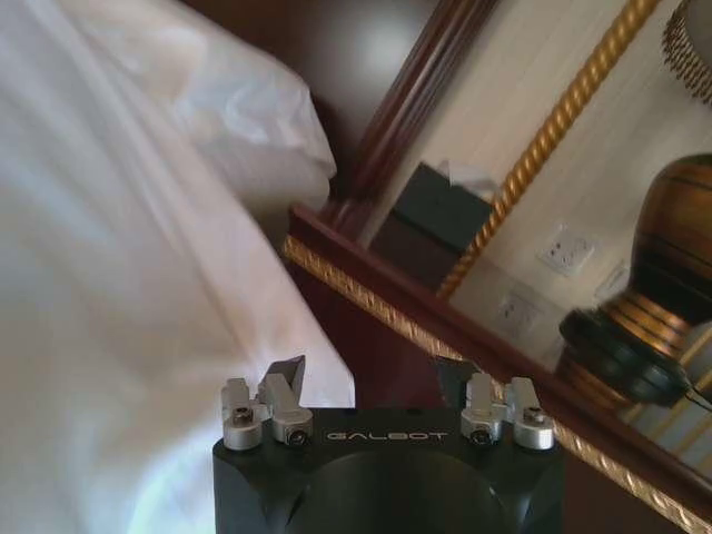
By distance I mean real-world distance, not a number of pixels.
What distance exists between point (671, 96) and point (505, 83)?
299 millimetres

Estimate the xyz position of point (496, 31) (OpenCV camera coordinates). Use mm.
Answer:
(298, -486, 877)

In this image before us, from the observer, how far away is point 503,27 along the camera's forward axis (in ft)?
2.868

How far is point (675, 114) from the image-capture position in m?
0.811

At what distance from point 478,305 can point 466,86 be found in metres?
0.463

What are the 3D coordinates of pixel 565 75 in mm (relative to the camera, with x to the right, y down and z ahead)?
(425, -386, 852)

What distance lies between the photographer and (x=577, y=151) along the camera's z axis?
34.41 inches

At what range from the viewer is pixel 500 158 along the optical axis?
0.916m

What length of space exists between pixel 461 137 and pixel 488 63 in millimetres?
153

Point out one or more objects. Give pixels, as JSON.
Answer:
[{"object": "white bedding", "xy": [112, 278]}]

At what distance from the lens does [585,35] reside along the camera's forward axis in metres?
0.834

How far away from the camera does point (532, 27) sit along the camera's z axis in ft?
2.820

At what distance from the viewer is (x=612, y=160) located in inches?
33.73

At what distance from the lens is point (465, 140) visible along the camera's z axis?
3.055 feet

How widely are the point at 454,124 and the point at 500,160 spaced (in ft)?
0.409
